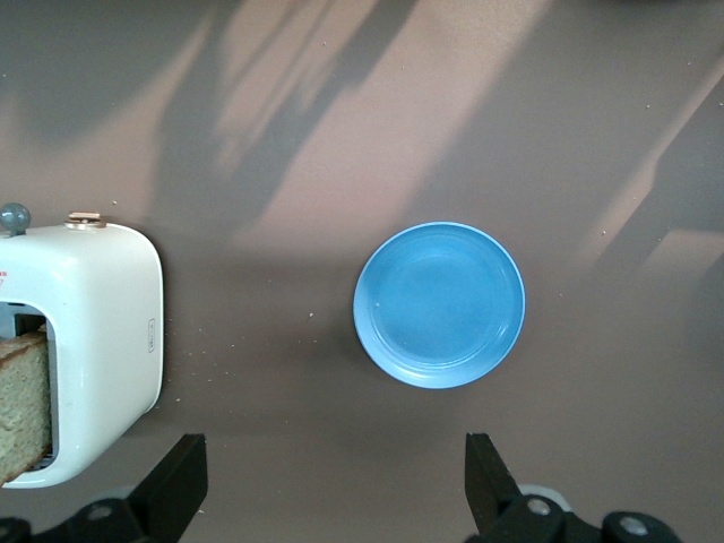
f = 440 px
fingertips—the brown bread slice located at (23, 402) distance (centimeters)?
32.9 centimeters
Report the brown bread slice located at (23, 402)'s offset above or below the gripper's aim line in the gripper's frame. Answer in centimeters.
down by 5.6 centimeters
